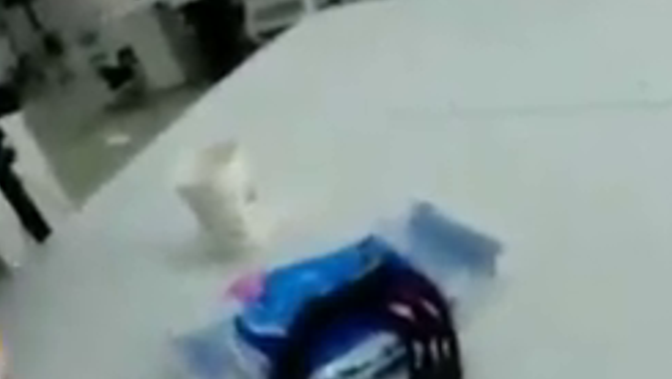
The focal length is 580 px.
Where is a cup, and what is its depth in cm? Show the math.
Location: (215, 177)
Edges: (195, 213), (254, 183)
Apparent size = √((254 - 195)² + (213 - 183)²) = 66 px
Real size ≈ 5.5 cm
Distance from the camera = focal length · real size / apparent size = 580 · 5.5 / 66 = 48.3 cm
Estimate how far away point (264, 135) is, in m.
0.717
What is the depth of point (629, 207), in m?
0.376
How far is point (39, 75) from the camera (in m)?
4.731
